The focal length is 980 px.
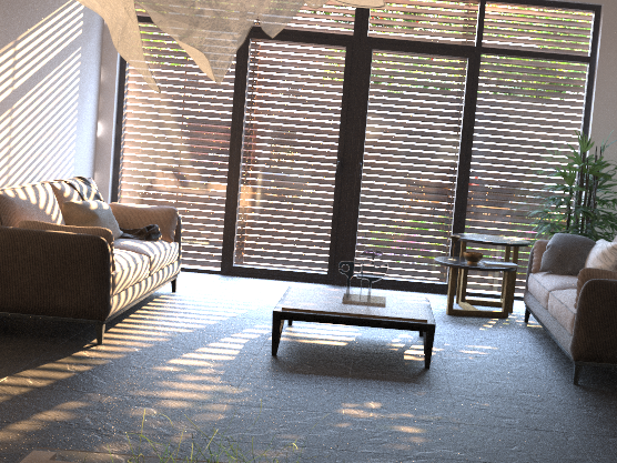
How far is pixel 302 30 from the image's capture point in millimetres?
9454

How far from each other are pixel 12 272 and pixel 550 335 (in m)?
3.68

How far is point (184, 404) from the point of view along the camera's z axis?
16.7 ft

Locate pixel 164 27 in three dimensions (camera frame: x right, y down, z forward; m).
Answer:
(-0.17, -0.25, 1.21)

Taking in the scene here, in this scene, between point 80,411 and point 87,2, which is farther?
point 80,411

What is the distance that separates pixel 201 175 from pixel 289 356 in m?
3.75

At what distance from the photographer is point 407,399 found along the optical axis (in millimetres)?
5494

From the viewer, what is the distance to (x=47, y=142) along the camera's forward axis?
8.22 meters

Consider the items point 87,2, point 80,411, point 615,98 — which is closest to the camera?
point 87,2

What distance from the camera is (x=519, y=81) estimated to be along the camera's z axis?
9.40 m

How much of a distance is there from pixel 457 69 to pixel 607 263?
2.83 metres

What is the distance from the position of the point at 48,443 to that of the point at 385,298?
3086 mm

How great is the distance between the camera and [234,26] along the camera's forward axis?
130 centimetres

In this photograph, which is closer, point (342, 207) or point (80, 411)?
point (80, 411)

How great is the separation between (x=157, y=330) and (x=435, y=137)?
382cm

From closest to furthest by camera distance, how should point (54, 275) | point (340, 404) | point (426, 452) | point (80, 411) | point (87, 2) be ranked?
point (87, 2) → point (426, 452) → point (80, 411) → point (340, 404) → point (54, 275)

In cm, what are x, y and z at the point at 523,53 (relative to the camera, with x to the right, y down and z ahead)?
(206, -171, 931)

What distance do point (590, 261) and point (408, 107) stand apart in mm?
2707

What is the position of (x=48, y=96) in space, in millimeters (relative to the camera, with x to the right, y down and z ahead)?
(-2090, -1094, 8149)

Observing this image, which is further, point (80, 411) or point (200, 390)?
point (200, 390)

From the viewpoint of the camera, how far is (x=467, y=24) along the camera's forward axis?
9.39 metres

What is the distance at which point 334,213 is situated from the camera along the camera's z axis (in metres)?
9.57

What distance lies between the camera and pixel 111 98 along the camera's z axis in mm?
9543
